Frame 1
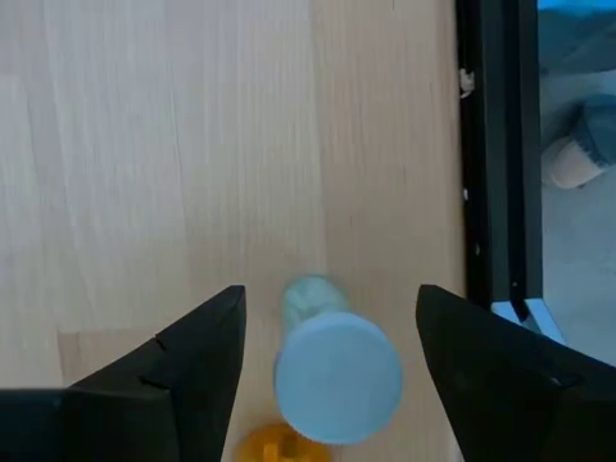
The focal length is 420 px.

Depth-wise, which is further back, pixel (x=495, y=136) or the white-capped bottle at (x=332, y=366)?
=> Pixel (x=495, y=136) is the more distant one.
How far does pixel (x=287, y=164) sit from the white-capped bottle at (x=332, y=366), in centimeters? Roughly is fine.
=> About 8 centimeters, straight-line.
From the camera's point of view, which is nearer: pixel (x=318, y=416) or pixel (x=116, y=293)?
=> Going with pixel (x=318, y=416).
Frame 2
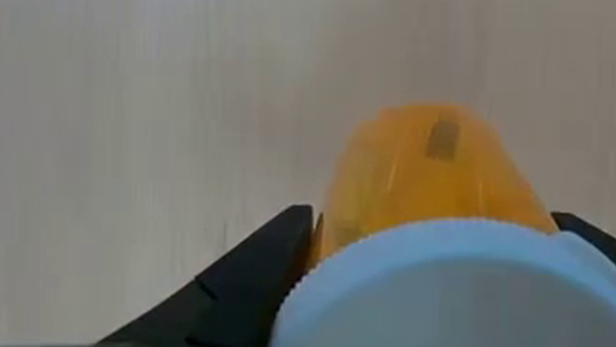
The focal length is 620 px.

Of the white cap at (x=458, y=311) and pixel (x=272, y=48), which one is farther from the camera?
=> Pixel (x=272, y=48) is the farther one.
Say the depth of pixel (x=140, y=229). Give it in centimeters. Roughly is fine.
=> It's 18 centimeters away.
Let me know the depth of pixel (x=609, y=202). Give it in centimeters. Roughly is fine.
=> It's roughly 17 centimeters from the lens.
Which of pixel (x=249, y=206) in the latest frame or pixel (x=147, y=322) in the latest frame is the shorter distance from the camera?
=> Pixel (x=147, y=322) in the latest frame is in front.
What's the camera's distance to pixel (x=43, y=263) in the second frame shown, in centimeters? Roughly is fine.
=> Pixel (x=43, y=263) in the second frame shown sits about 19 centimeters away.
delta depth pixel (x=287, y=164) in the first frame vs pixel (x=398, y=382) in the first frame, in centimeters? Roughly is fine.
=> 6 centimeters.
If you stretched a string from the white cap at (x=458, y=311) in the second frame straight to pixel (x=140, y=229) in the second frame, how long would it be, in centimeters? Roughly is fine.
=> The distance is about 14 centimeters.
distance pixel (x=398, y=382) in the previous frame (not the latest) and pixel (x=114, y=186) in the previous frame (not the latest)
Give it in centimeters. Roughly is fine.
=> Close to 11 centimeters.
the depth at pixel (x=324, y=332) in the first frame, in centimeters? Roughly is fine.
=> Maybe 8 centimeters.
